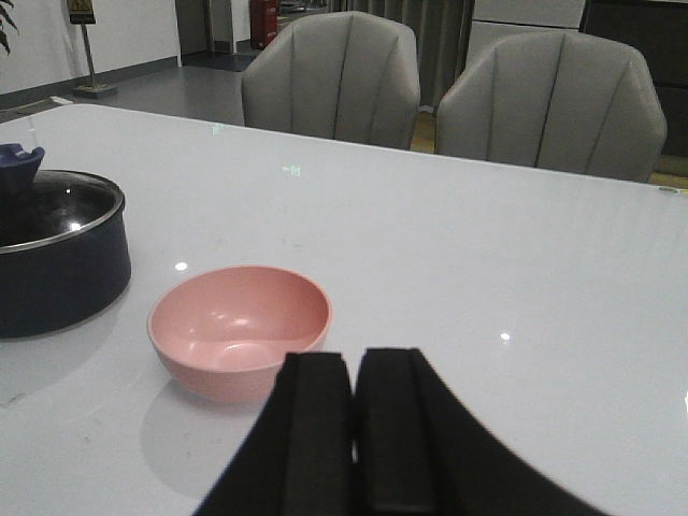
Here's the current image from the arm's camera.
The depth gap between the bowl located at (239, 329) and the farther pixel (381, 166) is 0.41 meters.
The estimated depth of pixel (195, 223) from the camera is 0.65 meters.
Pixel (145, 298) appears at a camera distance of 0.51 meters.
